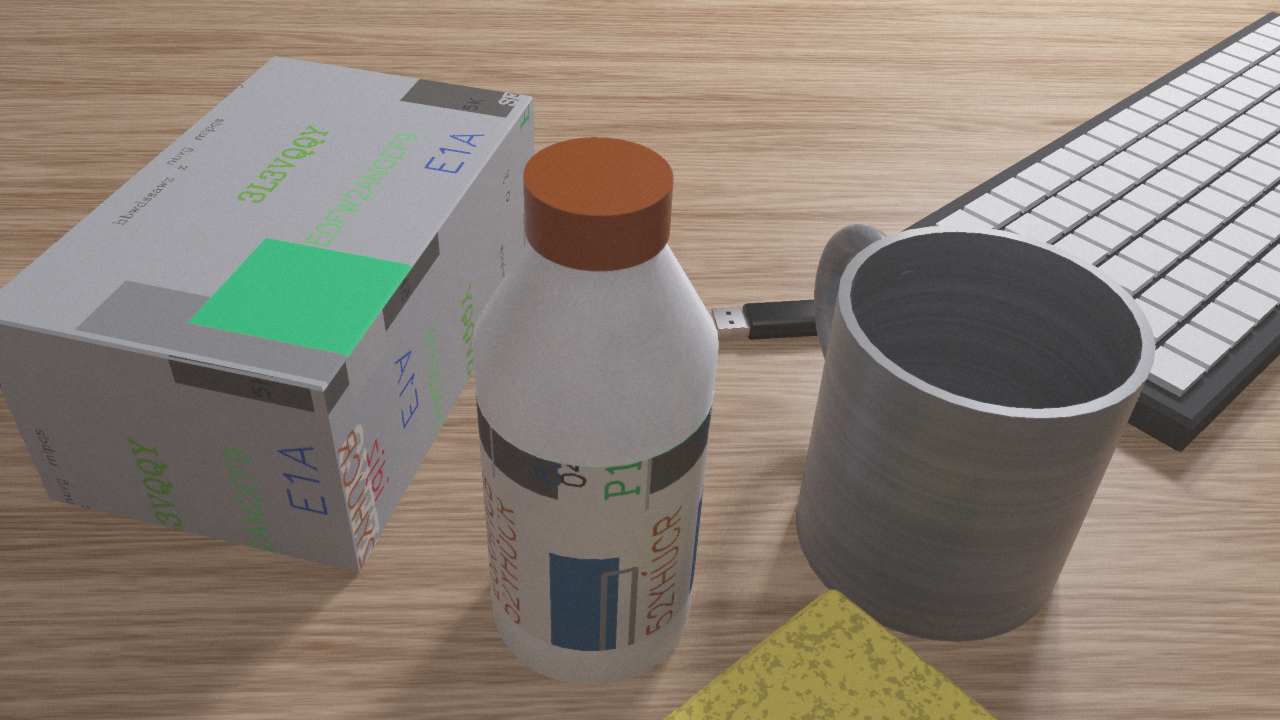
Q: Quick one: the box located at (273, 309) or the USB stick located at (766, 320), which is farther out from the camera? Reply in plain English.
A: In terms of distance to the camera, between the USB stick located at (766, 320) and the box located at (273, 309) the larger belongs to the USB stick.
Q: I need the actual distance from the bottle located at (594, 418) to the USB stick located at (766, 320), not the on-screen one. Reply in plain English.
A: The straight-line distance between the bottle located at (594, 418) and the USB stick located at (766, 320) is 17.8 cm.
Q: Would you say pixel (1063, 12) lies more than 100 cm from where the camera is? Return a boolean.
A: False
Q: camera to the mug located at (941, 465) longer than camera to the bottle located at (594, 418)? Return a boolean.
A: True
